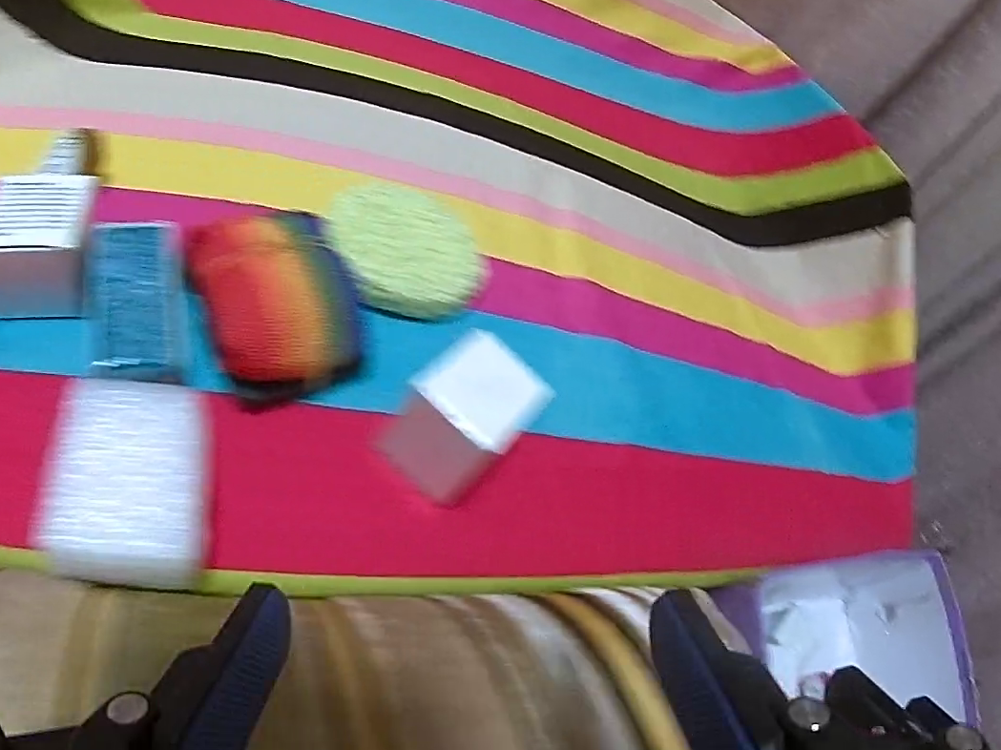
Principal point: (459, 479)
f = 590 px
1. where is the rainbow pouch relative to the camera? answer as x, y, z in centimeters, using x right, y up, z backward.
(-6.6, 4.4, -18.7)
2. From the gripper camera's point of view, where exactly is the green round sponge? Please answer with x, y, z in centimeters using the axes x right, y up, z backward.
(-2.8, 8.4, -25.2)
